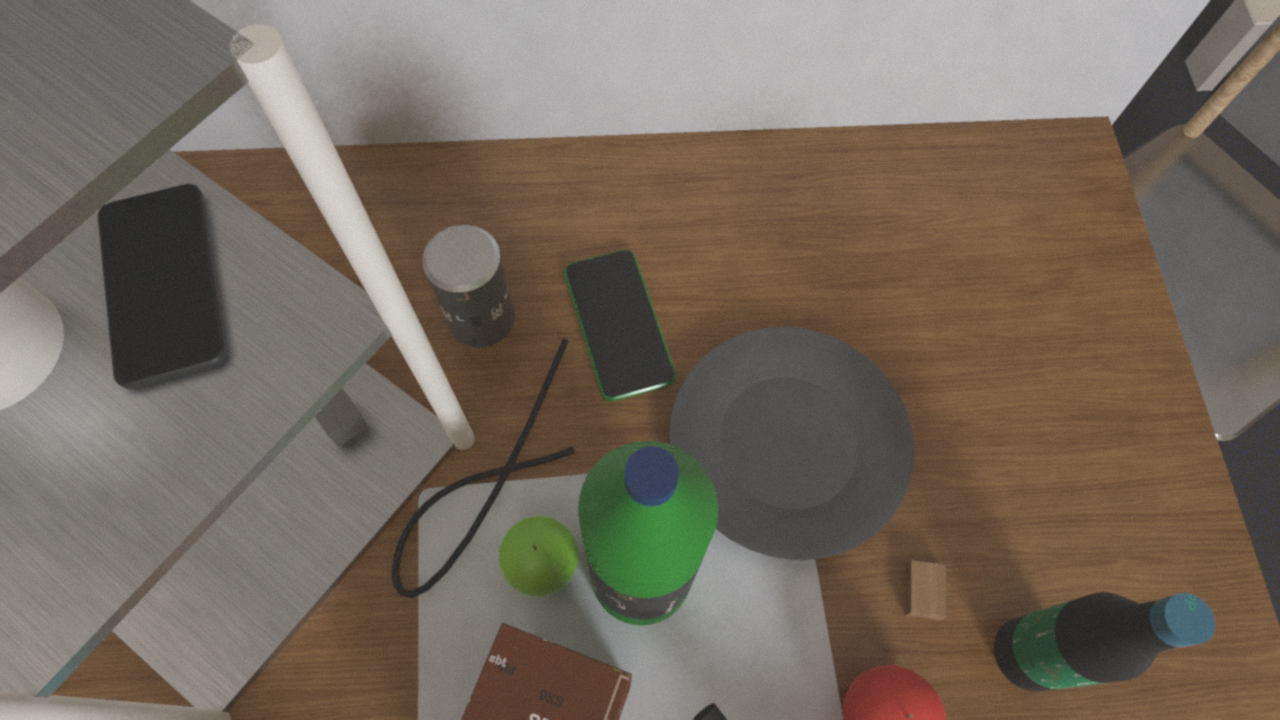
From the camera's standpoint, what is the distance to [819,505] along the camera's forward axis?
0.79 metres

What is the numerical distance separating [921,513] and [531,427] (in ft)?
1.19

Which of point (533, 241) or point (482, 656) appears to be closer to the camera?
point (482, 656)

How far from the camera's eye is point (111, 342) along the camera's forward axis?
55.8 centimetres

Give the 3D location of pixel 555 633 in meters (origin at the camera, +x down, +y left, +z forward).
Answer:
(0.231, 0.071, 0.746)

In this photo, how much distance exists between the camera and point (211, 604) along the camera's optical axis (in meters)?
0.74

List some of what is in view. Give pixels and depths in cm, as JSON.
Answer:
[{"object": "block", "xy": [926, 590], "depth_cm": 75.0}, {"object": "cube", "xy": [341, 419], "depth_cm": 77.3}]

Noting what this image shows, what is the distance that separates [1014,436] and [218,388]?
2.209 ft

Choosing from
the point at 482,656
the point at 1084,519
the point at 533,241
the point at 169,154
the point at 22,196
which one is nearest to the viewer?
the point at 22,196

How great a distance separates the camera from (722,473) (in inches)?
31.41

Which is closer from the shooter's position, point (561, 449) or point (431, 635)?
point (431, 635)

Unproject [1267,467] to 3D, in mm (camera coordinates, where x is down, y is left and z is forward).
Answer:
(212, -1236, 1740)

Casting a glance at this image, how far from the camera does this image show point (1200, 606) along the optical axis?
538mm

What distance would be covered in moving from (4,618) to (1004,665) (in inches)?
27.88

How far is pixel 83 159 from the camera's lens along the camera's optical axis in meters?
0.33

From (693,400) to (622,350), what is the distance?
0.279 feet

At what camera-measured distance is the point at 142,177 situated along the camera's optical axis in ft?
2.03

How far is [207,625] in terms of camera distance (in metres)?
0.73
